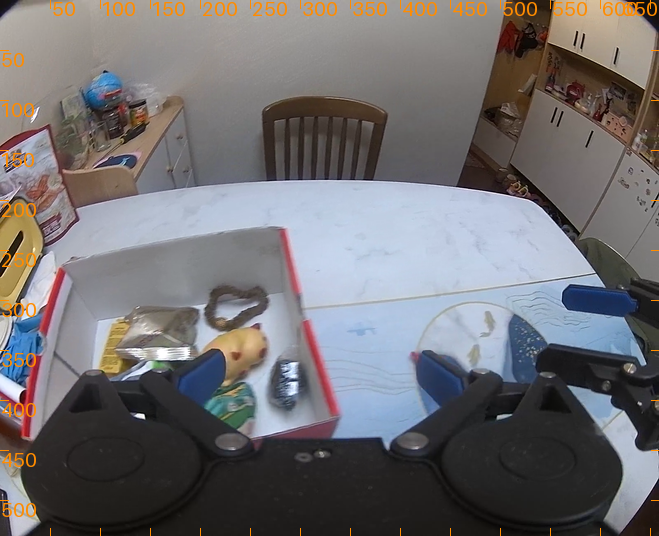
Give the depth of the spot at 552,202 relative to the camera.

~190 cm

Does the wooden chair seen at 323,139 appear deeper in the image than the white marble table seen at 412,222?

yes

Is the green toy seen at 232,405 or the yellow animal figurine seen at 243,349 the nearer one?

the green toy

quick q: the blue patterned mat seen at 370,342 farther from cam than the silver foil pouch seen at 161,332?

yes

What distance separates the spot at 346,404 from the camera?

~31 cm

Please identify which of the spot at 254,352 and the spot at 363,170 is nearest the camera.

the spot at 254,352

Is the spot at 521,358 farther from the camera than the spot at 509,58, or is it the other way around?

the spot at 509,58

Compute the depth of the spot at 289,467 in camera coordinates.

~5 cm

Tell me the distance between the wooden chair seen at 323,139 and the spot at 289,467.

~119 cm

